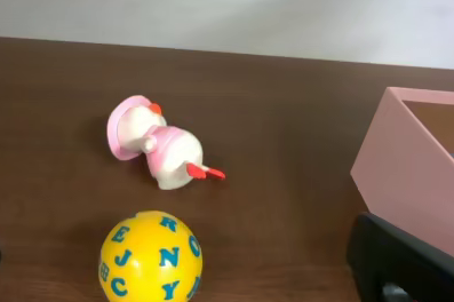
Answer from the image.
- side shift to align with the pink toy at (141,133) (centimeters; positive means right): -3.3
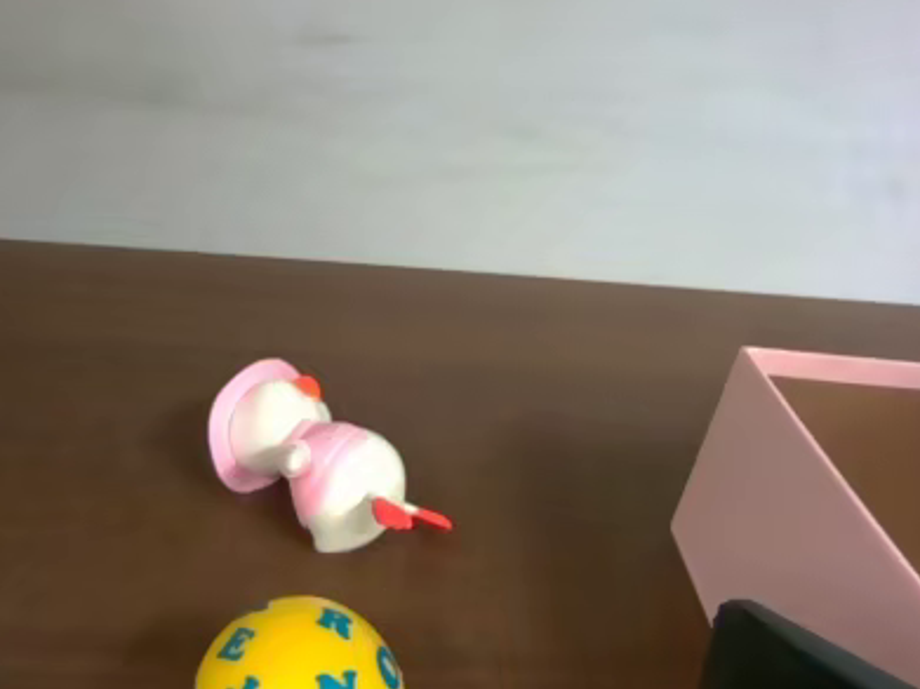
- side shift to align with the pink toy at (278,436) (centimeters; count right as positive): -3.3
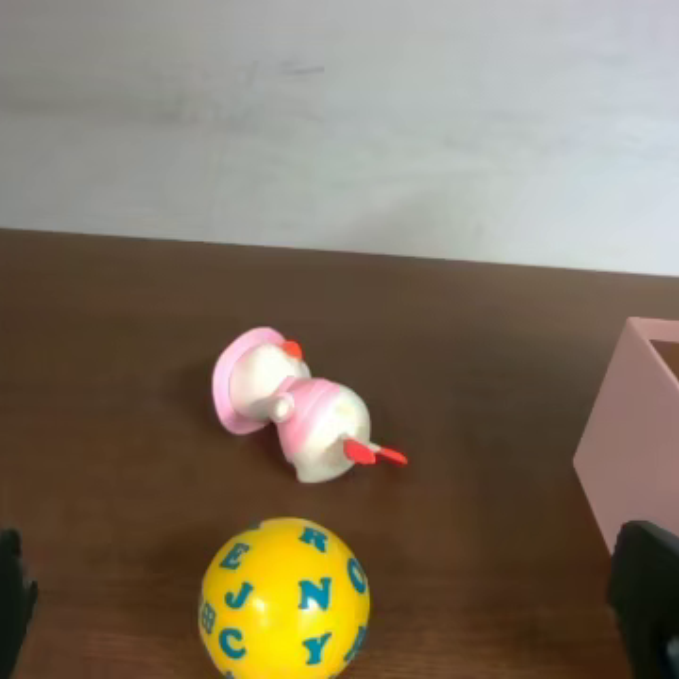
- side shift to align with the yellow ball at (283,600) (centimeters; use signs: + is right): -1.5
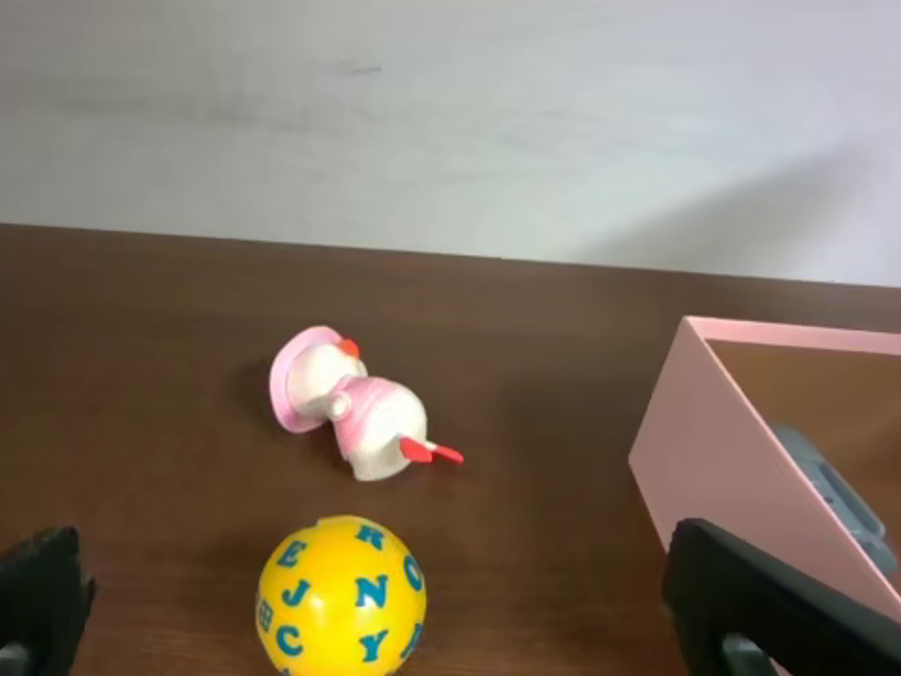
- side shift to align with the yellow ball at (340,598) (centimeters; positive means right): -1.5
